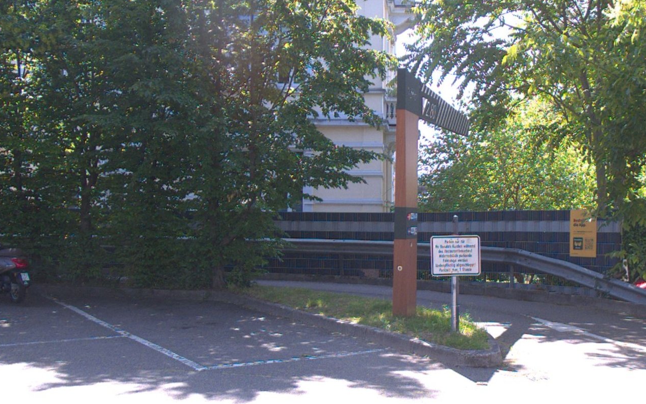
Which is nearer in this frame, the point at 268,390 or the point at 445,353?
the point at 268,390

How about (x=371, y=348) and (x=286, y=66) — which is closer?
(x=371, y=348)

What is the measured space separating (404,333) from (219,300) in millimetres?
5052

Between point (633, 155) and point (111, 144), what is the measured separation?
356 inches

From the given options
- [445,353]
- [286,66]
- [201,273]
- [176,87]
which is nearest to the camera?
[445,353]

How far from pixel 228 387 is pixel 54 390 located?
1.54 metres

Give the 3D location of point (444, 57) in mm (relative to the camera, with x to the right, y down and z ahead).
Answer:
(2417, -2746, 16259)

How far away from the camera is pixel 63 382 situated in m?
7.93

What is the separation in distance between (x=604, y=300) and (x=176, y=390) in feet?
27.9

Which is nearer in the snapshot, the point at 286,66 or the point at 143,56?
the point at 286,66

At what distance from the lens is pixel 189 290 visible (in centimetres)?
1453

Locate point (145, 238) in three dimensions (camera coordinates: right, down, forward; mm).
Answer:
(-3163, 628, 14912)

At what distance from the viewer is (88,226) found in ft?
50.9

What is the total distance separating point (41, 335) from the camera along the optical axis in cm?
1078

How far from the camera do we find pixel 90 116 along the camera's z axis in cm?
1304

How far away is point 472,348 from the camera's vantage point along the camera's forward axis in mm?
8960

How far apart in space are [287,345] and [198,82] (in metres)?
4.89

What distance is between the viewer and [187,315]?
12661 millimetres

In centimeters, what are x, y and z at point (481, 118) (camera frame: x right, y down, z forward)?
(353, -178, 1804)

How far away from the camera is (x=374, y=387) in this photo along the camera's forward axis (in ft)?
25.4

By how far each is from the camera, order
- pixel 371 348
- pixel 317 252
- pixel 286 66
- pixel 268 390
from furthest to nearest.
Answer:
pixel 317 252 → pixel 286 66 → pixel 371 348 → pixel 268 390

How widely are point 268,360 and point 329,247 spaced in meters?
9.06

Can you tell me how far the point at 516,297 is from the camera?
15.2 m
